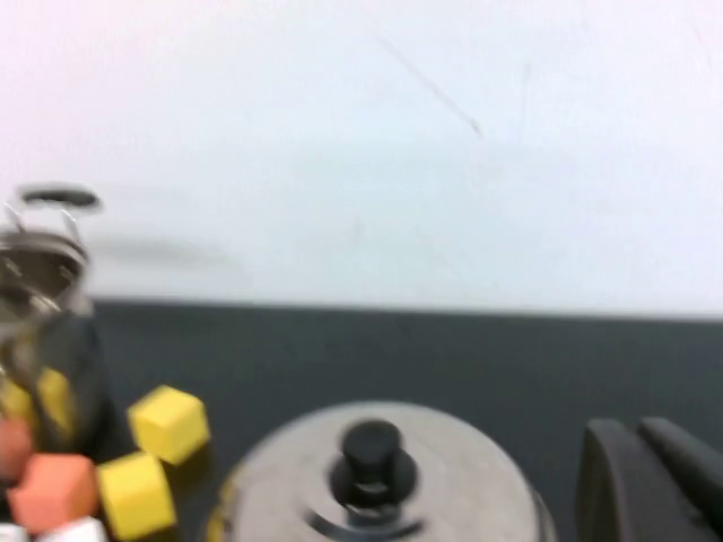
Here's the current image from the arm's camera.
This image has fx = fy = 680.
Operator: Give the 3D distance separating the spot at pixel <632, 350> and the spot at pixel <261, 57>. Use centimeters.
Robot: 36.4 centimeters
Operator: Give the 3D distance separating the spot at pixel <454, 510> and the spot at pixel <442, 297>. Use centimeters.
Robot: 26.2 centimeters
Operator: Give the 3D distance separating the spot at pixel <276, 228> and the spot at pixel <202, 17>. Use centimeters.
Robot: 18.1 centimeters
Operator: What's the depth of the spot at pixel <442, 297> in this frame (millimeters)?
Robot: 601 millimeters
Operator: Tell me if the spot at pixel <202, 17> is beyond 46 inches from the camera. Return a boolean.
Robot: False
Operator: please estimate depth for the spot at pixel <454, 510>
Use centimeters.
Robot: 36.4 centimeters
